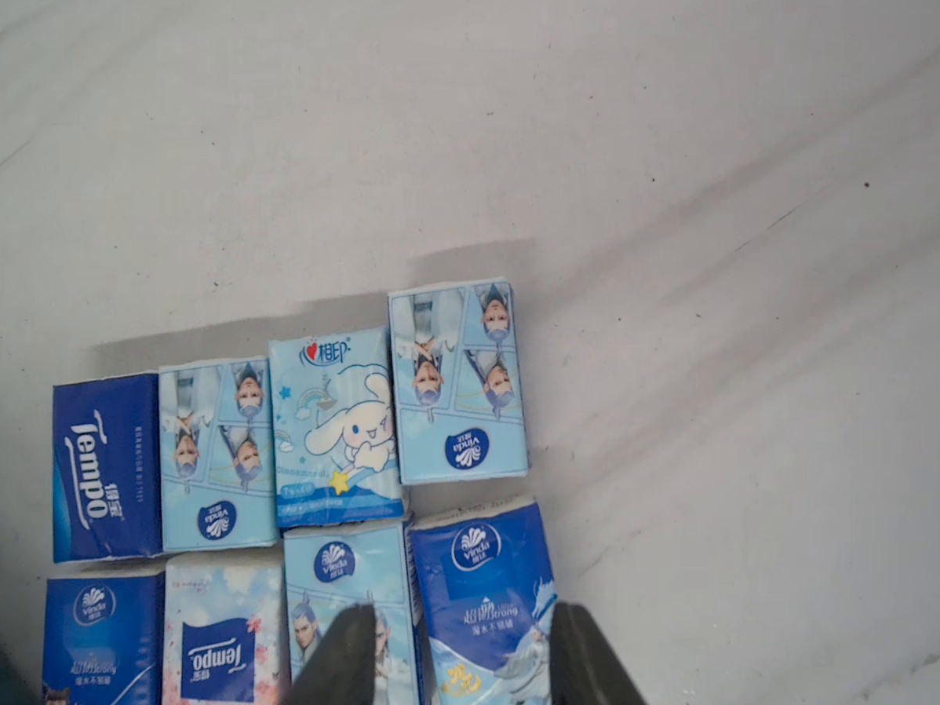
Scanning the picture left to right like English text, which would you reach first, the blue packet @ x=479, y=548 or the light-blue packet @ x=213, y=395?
the light-blue packet
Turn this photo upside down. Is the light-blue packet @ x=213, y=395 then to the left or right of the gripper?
right
